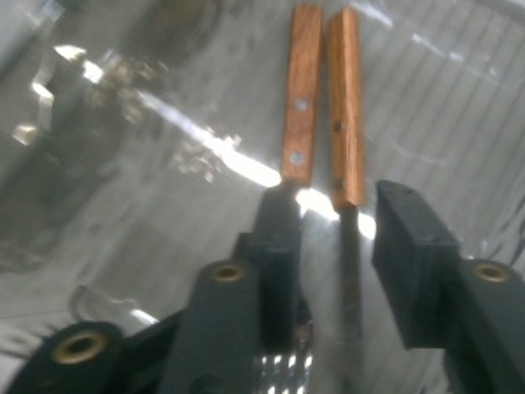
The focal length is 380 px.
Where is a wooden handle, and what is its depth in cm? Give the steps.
Location: (305, 48)
Opposite edges: (288, 94), (318, 96)
Size in pixels = √((318 - 288)² + (96 - 94)²) = 30 px
Real size ≈ 1.4 cm
Distance = focal length · real size / size in pixels = 380 · 1.4 / 30 = 17.7 cm
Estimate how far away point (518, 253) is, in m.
0.14
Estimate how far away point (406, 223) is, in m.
0.08
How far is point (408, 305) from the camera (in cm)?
7.9
